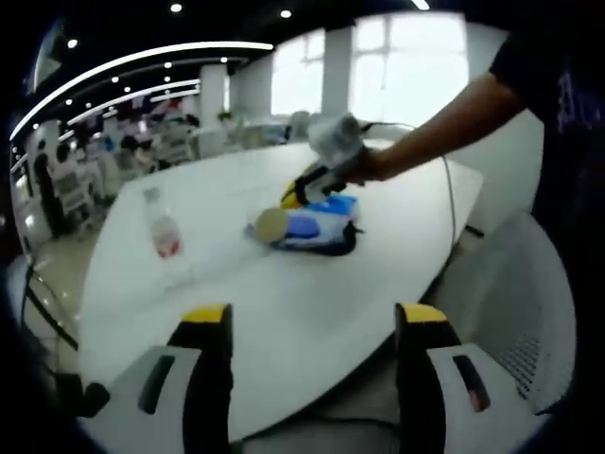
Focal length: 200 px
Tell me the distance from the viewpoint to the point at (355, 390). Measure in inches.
7.0 in or so.
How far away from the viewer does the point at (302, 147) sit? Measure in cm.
Its depth is about 129.0 cm.
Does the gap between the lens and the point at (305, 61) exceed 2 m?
yes
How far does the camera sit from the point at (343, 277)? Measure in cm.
Depth: 33.9 cm.
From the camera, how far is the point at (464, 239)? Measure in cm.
It's 171.9 cm away.
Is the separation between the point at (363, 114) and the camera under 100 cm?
no
